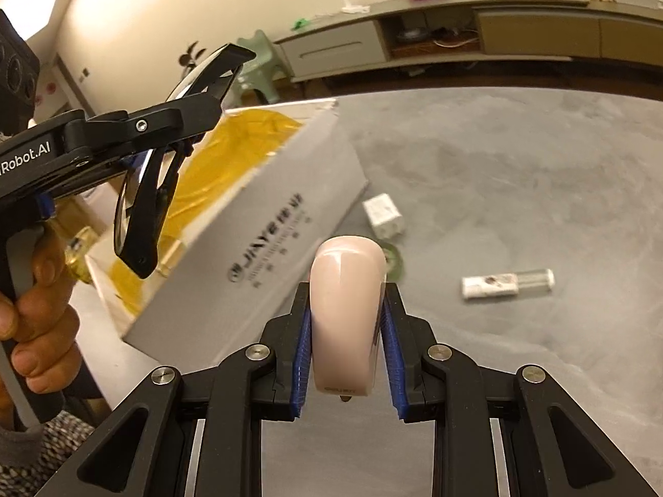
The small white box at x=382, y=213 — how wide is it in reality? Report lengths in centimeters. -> The small white box at x=382, y=213 is approximately 3.3 centimeters in width.
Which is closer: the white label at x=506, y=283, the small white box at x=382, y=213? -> The white label at x=506, y=283 and the small white box at x=382, y=213 differ in depth, and the closer of them is the white label.
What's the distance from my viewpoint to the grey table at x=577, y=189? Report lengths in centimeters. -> The grey table at x=577, y=189 sits 27.3 centimeters from the camera.
